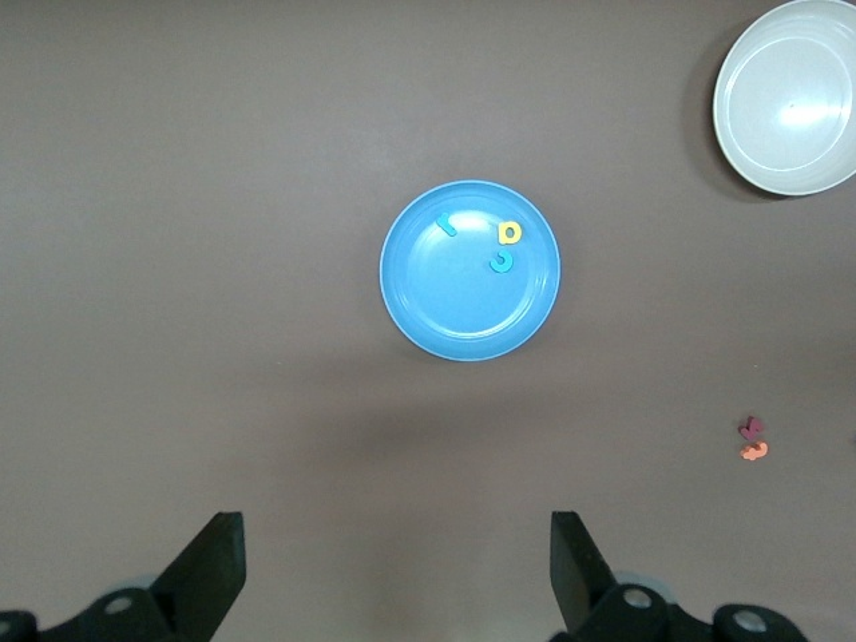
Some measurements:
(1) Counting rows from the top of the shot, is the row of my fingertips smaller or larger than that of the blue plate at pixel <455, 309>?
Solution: Larger.
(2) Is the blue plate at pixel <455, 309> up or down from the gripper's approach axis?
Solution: Up.
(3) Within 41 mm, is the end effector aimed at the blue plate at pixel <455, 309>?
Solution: No.
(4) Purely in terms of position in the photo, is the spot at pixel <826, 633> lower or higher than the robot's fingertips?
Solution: Lower.
